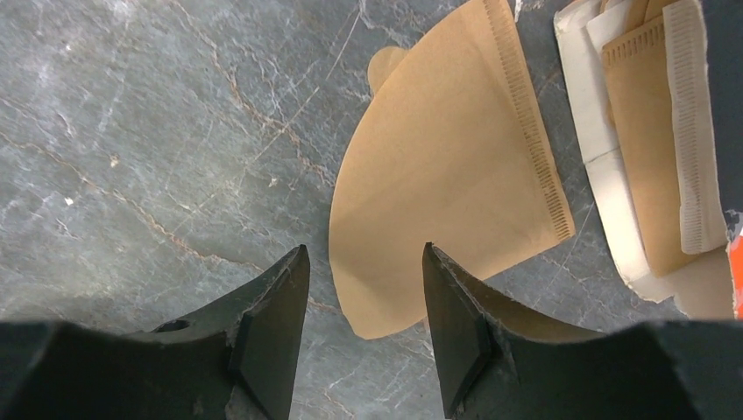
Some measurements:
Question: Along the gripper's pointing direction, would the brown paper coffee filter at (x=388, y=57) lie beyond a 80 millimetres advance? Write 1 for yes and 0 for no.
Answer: 0

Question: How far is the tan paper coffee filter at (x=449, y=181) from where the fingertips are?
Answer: about 47 millimetres

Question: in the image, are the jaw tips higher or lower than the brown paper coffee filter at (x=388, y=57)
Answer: lower

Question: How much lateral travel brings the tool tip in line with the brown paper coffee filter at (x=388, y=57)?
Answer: right 8 millimetres

